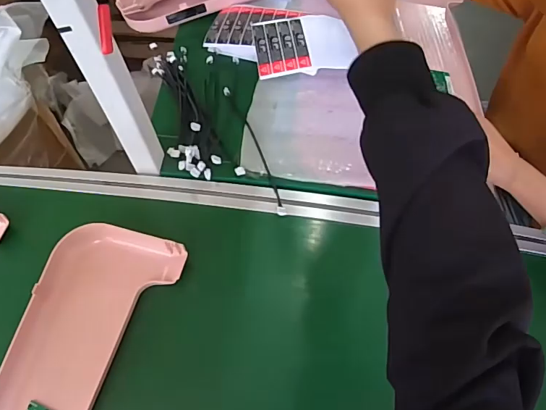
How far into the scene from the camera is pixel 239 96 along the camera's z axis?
76.1 centimetres

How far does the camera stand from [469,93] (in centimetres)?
74.4

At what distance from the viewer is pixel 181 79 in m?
0.769

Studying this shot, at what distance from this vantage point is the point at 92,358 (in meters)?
0.535

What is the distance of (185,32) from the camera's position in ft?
2.777

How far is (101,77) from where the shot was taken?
493 millimetres

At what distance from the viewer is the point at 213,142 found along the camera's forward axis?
0.712 m

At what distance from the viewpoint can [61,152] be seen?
4.298 ft
